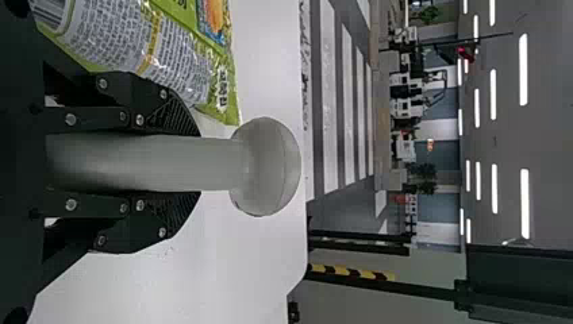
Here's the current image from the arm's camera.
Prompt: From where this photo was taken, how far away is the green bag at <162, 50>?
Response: 0.23m.

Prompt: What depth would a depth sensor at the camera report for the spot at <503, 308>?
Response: 1.20m.

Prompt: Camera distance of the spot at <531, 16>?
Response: 4.87m.

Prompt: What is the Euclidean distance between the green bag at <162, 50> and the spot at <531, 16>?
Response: 6.63m.

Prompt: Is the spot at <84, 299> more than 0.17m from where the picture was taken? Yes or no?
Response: Yes.

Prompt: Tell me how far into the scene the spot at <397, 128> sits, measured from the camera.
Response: 9.24m.

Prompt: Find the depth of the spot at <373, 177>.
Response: 6.38m.

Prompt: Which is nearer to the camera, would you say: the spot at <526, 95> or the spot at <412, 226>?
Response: The spot at <526, 95>.

